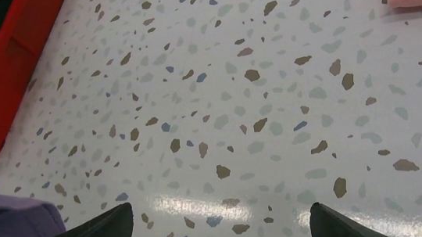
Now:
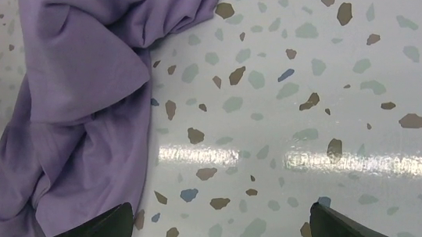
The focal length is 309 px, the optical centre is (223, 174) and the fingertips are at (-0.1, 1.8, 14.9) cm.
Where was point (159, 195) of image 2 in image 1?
[188, 220]
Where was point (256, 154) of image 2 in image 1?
[274, 188]
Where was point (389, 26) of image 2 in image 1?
[383, 91]
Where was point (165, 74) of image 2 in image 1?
[200, 122]
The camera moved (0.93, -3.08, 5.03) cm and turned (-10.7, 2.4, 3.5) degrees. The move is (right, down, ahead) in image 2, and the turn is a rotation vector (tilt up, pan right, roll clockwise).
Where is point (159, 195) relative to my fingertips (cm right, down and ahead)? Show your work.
In image 1: (188, 220)
Lens distortion: small
With the camera's turn undone = (188, 220) rotated by (10.7, -2.4, -3.5) degrees = (176, 165)
Shift in y = 165 - 195 = -30 px
Pixels from centre = 165 - 174 = -9 px
Depth = (focal length * move down - pixels from centre * move ahead) / shift = (309 * (-3.08) - (-9) * 5.03) / (-30) = (-951.72 - (-45.27)) / (-30) = -906.45 / (-30) = 30.2 cm
Right of the camera = (x - centre x) * depth / focal length = (159 - 223) * 30.2 / 309 = -6.3 cm
Down from the camera = (y - centre y) * depth / focal length = (195 - 174) * 30.2 / 309 = 2.1 cm
From the fingertips = (right, down, depth) - fingertips = (-6.3, 2.1, 30.2) - (-0.1, 1.8, 14.9) = (-6.2, 0.3, 15.3) cm
If I closed now, would that point be between the fingertips? no
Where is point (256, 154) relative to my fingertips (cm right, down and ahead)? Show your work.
In image 1: (274, 188)
Lens distortion: small
With the camera's turn undone = (274, 188) rotated by (10.7, -2.4, -3.5) degrees = (260, 127)
Shift in y = 127 - 154 = -27 px
Pixels from centre = 127 - 174 = -47 px
Depth = (focal length * move down - pixels from centre * move ahead) / shift = (309 * (-3.08) - (-47) * 5.03) / (-27) = (-951.72 - (-236.41)) / (-27) = -715.31 / (-27) = 26.5 cm
Right of the camera = (x - centre x) * depth / focal length = (256 - 223) * 26.5 / 309 = 2.8 cm
Down from the camera = (y - centre y) * depth / focal length = (154 - 174) * 26.5 / 309 = -1.7 cm
From the fingertips = (right, down, depth) - fingertips = (2.8, -1.7, 26.5) - (-0.1, 1.8, 14.9) = (2.9, -3.5, 11.6) cm
If I closed now, would that point be between the fingertips? no
